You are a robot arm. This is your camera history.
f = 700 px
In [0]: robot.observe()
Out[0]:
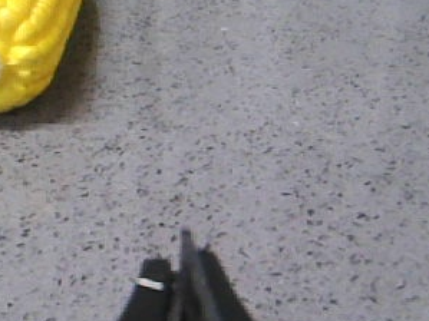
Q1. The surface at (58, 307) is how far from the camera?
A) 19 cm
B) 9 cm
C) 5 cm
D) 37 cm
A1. A) 19 cm

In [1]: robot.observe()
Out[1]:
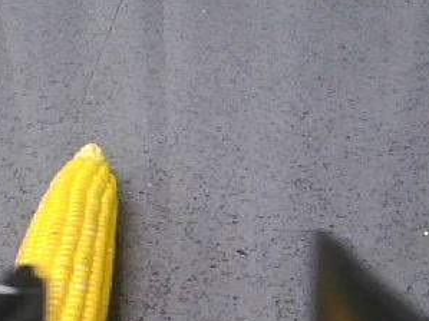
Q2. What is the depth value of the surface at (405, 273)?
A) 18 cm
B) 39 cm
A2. B) 39 cm

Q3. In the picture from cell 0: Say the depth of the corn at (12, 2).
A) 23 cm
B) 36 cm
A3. A) 23 cm

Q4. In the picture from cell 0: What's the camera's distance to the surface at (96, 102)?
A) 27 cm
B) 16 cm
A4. A) 27 cm

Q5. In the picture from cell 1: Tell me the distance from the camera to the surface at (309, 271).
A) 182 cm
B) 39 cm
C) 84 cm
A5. B) 39 cm

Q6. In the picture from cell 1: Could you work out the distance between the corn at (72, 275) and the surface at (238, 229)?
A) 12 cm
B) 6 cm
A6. A) 12 cm

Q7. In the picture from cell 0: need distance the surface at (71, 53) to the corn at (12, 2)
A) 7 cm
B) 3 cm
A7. A) 7 cm

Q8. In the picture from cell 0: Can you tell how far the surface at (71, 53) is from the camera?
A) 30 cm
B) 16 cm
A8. A) 30 cm

